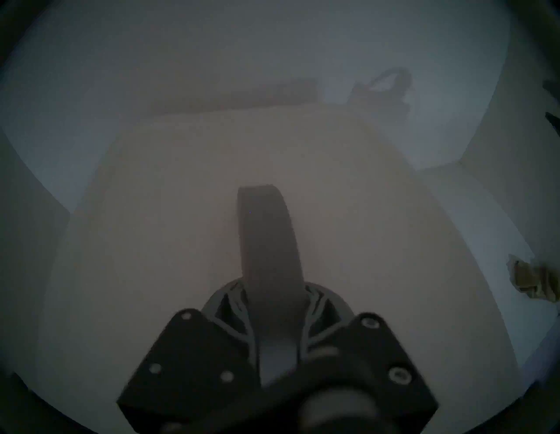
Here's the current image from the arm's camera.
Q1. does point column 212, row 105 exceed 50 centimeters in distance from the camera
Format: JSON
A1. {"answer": false}

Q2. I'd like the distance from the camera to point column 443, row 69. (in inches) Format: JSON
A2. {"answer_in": 12.5}

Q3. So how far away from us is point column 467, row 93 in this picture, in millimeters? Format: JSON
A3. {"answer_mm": 371}

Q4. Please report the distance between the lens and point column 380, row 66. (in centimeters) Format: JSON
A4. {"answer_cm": 30.0}

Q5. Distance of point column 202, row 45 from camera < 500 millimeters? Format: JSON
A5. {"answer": true}

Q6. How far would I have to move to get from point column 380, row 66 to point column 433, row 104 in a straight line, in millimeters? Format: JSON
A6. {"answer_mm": 173}

